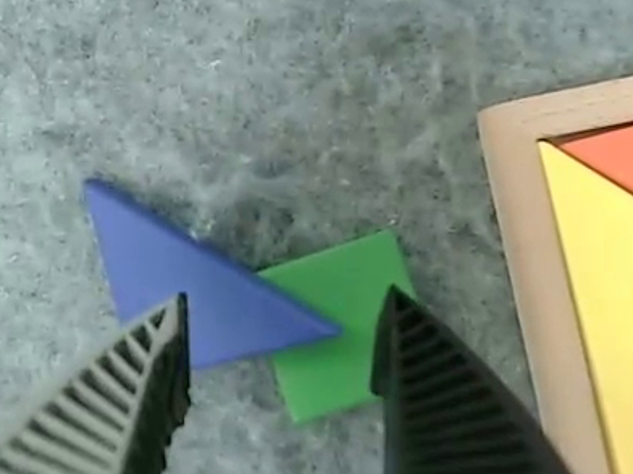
Q: Which of the spot at pixel (488, 442) and the spot at pixel (530, 261) is at the front, depth-wise?
A: The spot at pixel (488, 442).
Q: How far into the scene is the spot at pixel (606, 407), counting from the camera?
A: 6.8 inches.
Q: Which is at less depth: the spot at pixel (519, 405) or the spot at pixel (427, 110)?
A: The spot at pixel (519, 405).
Q: how far away is the spot at pixel (314, 331) from the camera in this shot
A: 6.3 inches.
Q: If you stretched a string from the spot at pixel (427, 110) straight to the spot at pixel (488, 442), how long would it be?
A: 4.0 inches.
Q: Estimate how far from the lens the spot at pixel (588, 129) is.
A: 6.9 inches.
